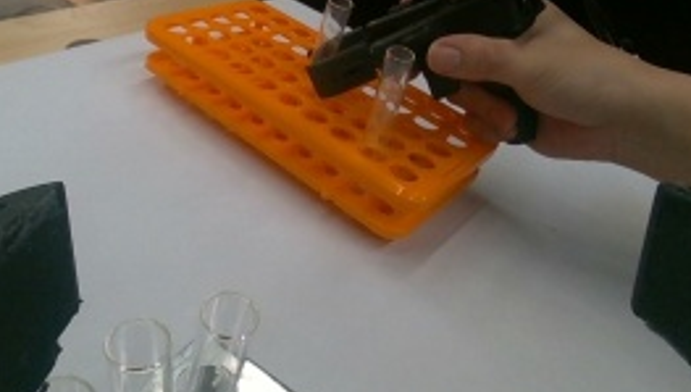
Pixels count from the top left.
The surface at x=195, y=248 or the surface at x=287, y=98: which one is farther away from the camera?
the surface at x=287, y=98
Tell me the distance from the viewpoint to the surface at x=652, y=93. Roughly is fine.
34 centimetres
In this picture, how far from the camera is the surface at x=53, y=206? Roughly is fine.
8 centimetres
If I'm looking through this camera, how far away is the surface at x=148, y=280? Roughly is fine.
28 centimetres
Would you say the surface at x=521, y=30 lies more than 40 centimetres from where the camera is?
no
